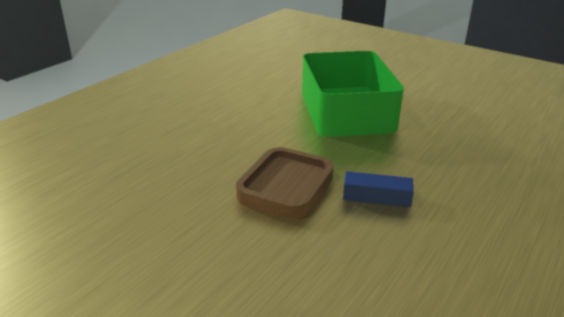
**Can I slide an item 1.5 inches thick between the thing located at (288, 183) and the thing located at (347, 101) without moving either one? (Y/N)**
Y.

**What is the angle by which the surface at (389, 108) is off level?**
90 degrees.

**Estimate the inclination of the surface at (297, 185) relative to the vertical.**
90 degrees.

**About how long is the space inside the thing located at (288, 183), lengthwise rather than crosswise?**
3.2 inches.

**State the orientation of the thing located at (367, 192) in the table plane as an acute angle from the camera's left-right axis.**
10 degrees.

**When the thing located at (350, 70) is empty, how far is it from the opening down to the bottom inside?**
2.1 inches.

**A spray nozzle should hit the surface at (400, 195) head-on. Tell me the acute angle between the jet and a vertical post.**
90 degrees.

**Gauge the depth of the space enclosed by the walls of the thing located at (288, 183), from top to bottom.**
0.3 inches.

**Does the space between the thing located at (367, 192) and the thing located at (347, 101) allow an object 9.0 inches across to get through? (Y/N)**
N.

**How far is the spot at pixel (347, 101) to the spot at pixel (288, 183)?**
5.5 inches.

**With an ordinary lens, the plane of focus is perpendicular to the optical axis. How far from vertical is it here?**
32 degrees.

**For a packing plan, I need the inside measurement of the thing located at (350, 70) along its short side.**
3.9 inches.

